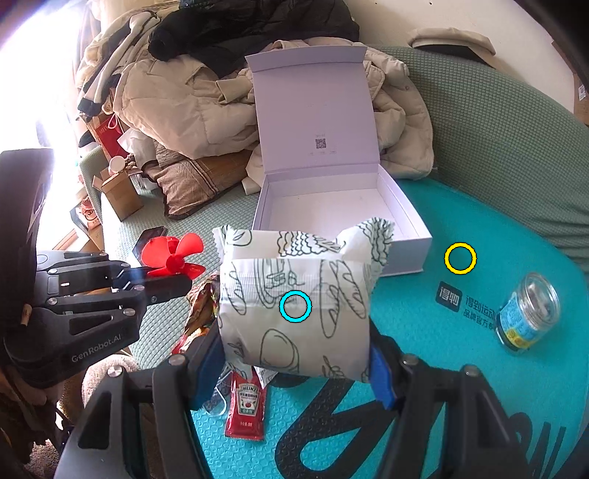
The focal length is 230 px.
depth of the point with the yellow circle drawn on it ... 11 in
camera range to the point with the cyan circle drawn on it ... 3 in
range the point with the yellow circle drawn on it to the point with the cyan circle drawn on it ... 13 in
